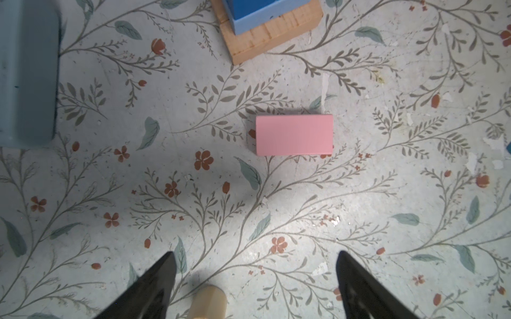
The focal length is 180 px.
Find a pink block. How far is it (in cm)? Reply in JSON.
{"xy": [286, 134], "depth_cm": 13.9}
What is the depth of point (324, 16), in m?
0.15
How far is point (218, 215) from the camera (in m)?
0.16
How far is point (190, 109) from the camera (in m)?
0.15
